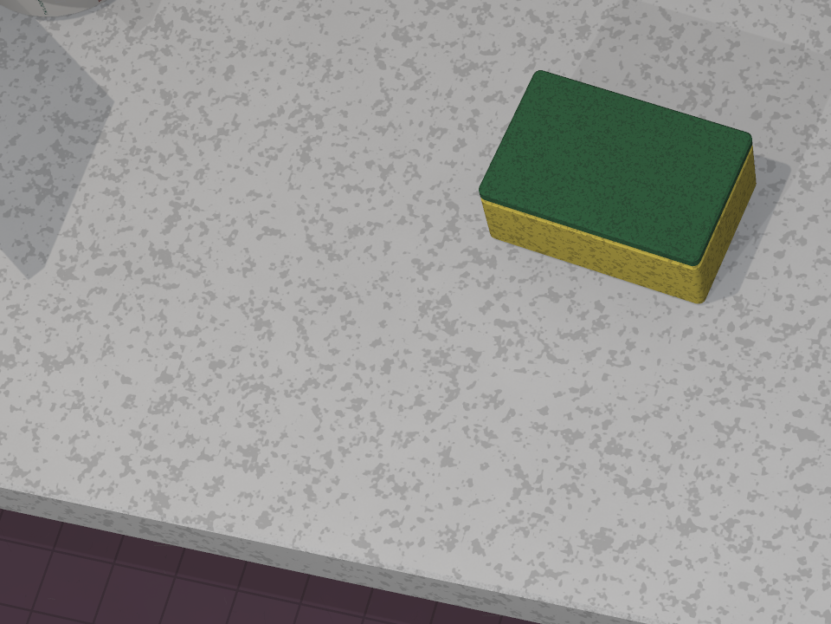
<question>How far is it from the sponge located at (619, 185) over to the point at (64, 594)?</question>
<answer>1.09 meters</answer>
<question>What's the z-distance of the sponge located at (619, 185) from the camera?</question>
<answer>1.21 meters</answer>
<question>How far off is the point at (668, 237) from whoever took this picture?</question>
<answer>1.19 meters</answer>
